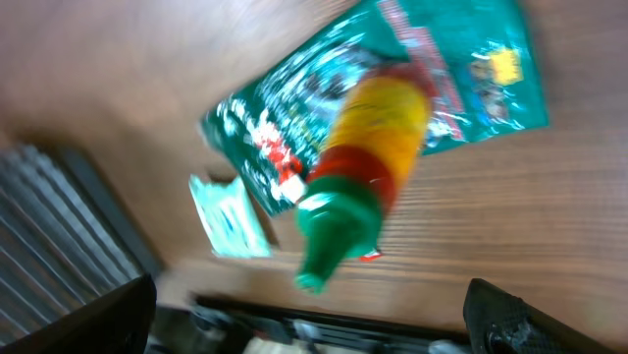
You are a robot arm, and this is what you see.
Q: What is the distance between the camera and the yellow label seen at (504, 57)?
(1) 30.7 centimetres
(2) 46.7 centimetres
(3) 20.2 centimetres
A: (3)
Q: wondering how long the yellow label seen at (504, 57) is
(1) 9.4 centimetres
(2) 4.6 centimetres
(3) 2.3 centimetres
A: (3)
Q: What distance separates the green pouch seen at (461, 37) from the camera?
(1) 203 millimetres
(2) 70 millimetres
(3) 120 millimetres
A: (1)
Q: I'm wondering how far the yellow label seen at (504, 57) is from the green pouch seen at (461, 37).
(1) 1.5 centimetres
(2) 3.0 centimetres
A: (2)
